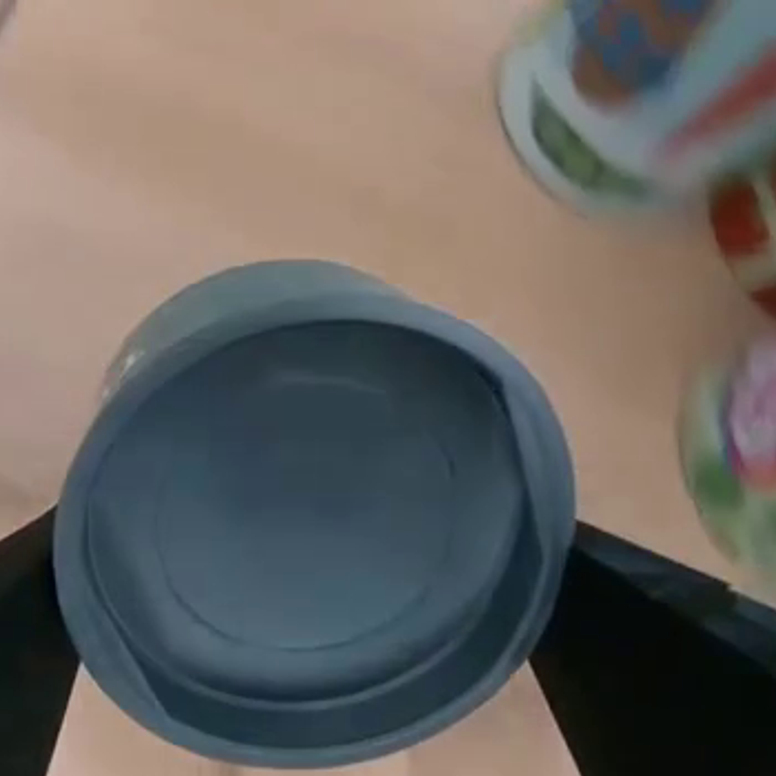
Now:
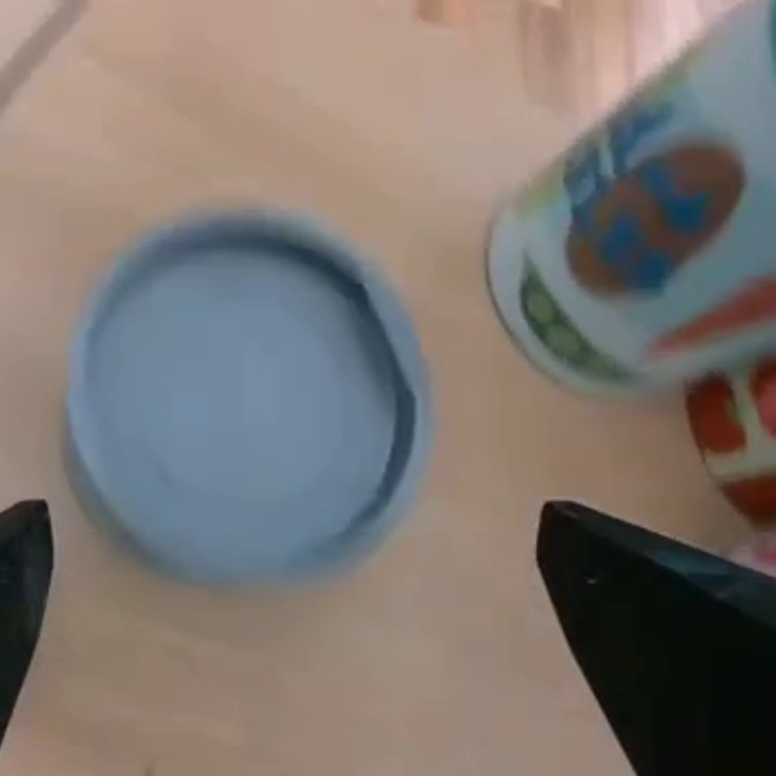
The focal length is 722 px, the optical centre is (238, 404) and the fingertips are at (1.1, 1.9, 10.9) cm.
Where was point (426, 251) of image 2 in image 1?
[437, 99]
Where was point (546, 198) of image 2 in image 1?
[548, 22]
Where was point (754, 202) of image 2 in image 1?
out of view
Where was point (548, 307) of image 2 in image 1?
[561, 131]
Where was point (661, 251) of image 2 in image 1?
[663, 45]
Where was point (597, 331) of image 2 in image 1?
[610, 145]
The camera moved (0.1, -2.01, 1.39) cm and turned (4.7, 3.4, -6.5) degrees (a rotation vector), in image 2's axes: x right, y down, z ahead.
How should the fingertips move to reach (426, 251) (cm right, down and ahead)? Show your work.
Same point in image 1: (437, 99)
Lens distortion: small
Corrected for the turn = (437, 99) rotated by (-4.7, -3.4, 6.5) degrees = (415, 191)
Shift in y = 191 − 251 = -60 px
Pixels from centre = 191 − 404 = -213 px
Depth = (focal length × move down − pixels from centre × move ahead) ÷ shift = (722 × (-2.01) − (-213) × 1.39) ÷ (-60) = (-1451.22 − (-296.07)) ÷ (-60) = -1155.15 ÷ (-60) = 19.3 cm
Right of the camera = (x − centre x) × depth ÷ focal length = (426 − 238) × 19.3 ÷ 722 = 5.0 cm
Down from the camera = (y − centre y) × depth ÷ focal length = (251 − 404) × 19.3 ÷ 722 = -4.1 cm
From the fingertips = (right, down, depth) − fingertips = (5.0, -4.1, 19.3) − (1.1, 1.9, 10.9) = (3.9, -6.0, 8.4) cm
Between the fingers? no
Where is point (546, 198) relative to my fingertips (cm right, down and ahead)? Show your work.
Same point in image 1: (548, 22)
Lens distortion: small
Corrected for the turn = (548, 22) rotated by (-4.7, -3.4, 6.5) degrees = (524, 135)
Shift in y = 135 − 198 = -63 px
Pixels from centre = 135 − 404 = -269 px
Depth = (focal length × move down − pixels from centre × move ahead) ÷ shift = (722 × (-2.01) − (-269) × 1.39) ÷ (-63) = (-1451.22 − (-373.91)) ÷ (-63) = -1077.31 ÷ (-63) = 17.1 cm
Right of the camera = (x − centre x) × depth ÷ focal length = (546 − 238) × 17.1 ÷ 722 = 7.3 cm
Down from the camera = (y − centre y) × depth ÷ focal length = (198 − 404) × 17.1 ÷ 722 = -4.9 cm
From the fingertips = (right, down, depth) − fingertips = (7.3, -4.9, 17.1) − (1.1, 1.9, 10.9) = (6.2, -6.8, 6.2) cm
Between the fingers? no
